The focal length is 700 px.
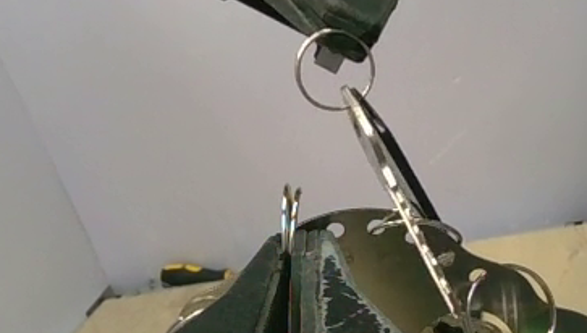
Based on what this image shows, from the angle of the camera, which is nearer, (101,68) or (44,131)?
(101,68)

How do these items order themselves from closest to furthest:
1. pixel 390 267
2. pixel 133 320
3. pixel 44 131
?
pixel 390 267
pixel 133 320
pixel 44 131

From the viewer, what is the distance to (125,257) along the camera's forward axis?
1.030 meters

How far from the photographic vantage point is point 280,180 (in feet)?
2.905

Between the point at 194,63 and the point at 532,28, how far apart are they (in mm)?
400

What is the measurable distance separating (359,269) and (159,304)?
31.55 inches

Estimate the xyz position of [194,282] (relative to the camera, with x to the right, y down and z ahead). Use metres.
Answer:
(-0.133, 0.157, 0.972)

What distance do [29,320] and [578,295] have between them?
66.6 cm

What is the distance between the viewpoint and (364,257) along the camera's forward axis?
15.2 cm

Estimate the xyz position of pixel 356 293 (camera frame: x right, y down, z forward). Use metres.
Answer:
(0.011, 0.021, 0.115)

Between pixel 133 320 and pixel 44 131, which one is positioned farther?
pixel 44 131

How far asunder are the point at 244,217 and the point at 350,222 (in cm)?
78.3

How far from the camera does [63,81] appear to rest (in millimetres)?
931

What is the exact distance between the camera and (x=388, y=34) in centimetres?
75.9

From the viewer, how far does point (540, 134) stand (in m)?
0.748

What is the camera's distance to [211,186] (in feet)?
3.036

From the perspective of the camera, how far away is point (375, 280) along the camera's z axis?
15.3 centimetres

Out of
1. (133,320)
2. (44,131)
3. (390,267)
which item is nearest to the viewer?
(390,267)

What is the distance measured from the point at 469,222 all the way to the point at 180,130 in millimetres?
381

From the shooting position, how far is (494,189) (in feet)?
2.607

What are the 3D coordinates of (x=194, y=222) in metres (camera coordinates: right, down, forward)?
(-0.132, 0.075, 0.960)

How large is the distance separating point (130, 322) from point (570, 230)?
544 millimetres

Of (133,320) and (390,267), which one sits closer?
(390,267)
